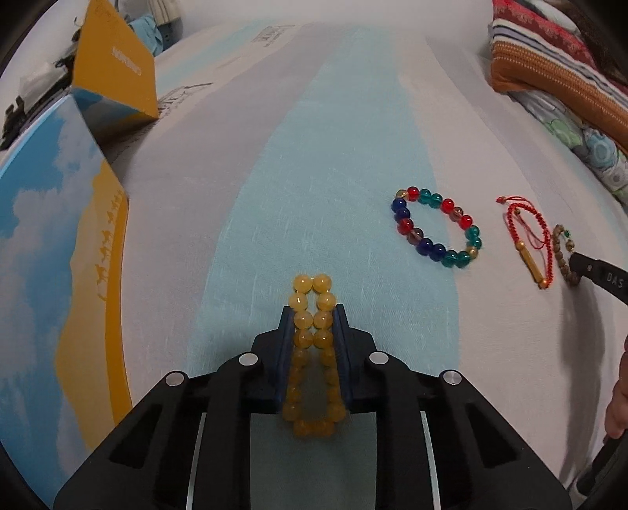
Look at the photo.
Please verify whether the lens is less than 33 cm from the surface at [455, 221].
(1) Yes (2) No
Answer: 1
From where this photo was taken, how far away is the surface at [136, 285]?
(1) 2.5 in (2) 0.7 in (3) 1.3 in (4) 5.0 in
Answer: 4
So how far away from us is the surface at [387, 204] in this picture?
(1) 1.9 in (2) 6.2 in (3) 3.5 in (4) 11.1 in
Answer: 2
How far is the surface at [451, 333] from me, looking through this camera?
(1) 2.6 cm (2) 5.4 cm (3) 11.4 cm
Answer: 3
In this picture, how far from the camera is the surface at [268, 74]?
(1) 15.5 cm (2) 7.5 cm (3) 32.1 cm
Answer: 3
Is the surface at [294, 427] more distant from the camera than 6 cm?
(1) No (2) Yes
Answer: 2
